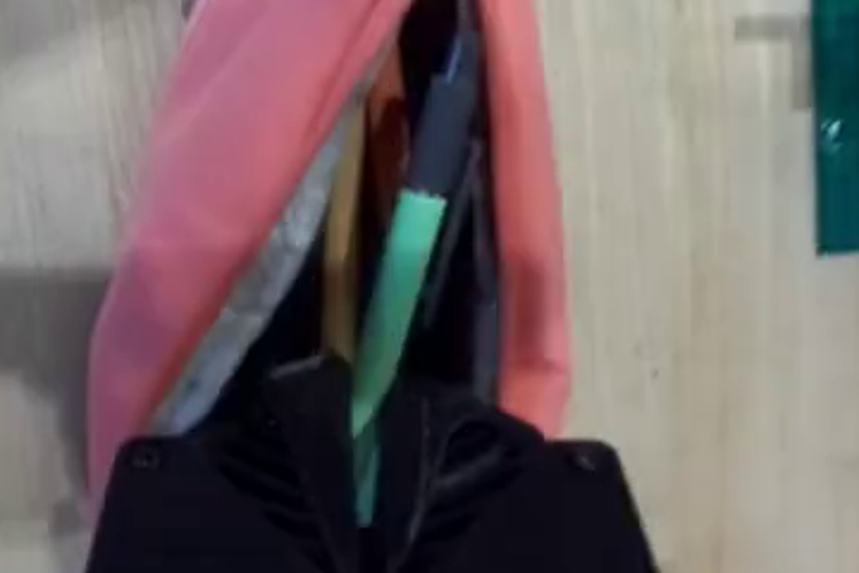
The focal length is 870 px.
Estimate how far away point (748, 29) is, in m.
0.304
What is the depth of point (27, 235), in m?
0.244
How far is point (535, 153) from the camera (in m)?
0.206
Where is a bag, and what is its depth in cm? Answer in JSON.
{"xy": [266, 144], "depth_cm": 17.7}
